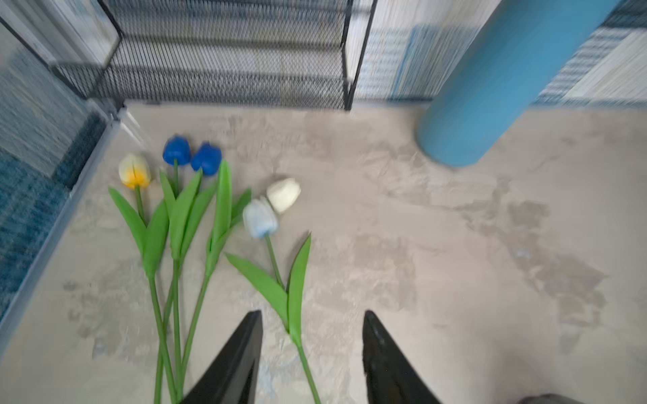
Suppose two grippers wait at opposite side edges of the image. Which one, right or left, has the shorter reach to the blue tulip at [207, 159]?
left
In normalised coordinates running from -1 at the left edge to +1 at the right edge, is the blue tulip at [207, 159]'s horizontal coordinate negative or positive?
negative
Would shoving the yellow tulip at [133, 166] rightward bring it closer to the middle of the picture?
yes
